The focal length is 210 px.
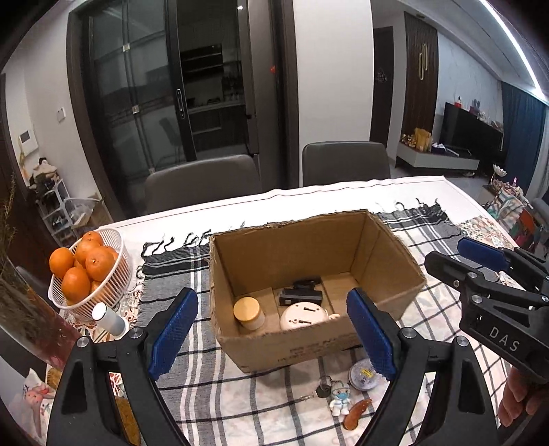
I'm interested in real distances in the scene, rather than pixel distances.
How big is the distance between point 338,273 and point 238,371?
24.5cm

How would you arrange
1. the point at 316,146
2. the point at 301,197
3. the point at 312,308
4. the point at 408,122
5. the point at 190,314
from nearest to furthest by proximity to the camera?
the point at 190,314
the point at 312,308
the point at 301,197
the point at 316,146
the point at 408,122

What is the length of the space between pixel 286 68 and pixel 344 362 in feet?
4.68

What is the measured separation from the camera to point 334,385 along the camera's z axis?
223 millimetres

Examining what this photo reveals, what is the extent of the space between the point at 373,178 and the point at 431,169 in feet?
7.49

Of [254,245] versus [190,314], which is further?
[254,245]

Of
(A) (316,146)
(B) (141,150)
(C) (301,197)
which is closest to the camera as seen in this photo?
(C) (301,197)

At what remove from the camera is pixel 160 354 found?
6.7 cm

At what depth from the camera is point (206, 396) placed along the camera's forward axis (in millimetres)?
229

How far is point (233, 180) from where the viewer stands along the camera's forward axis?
617 mm

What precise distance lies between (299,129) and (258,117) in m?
0.35

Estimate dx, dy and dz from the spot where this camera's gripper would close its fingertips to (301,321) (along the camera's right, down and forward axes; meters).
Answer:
(0.041, 0.090, 0.150)

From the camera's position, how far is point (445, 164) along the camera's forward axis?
2.06m

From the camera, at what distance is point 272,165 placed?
1684 mm

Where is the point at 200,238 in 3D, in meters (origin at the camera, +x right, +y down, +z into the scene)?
(-0.174, 0.012, 0.493)

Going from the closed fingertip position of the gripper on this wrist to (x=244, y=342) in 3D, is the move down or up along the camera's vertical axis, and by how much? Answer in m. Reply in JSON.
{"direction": "down", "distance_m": 0.062}

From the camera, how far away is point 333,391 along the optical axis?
217mm

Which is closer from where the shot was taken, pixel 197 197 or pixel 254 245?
pixel 254 245

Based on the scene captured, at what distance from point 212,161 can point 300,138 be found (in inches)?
36.94

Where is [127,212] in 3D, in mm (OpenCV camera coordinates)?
(-1250, -182, 1505)

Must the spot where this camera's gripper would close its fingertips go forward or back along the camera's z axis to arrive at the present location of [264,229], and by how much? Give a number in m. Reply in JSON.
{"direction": "forward", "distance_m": 0.146}

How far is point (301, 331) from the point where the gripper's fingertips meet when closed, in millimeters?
73

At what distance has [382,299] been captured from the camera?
0.928ft

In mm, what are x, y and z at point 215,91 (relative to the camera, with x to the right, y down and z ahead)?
(-908, -2273, 2733)

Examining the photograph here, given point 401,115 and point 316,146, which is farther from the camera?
point 401,115

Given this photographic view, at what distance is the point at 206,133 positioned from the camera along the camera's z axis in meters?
2.89

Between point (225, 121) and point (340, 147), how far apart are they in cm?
274.7
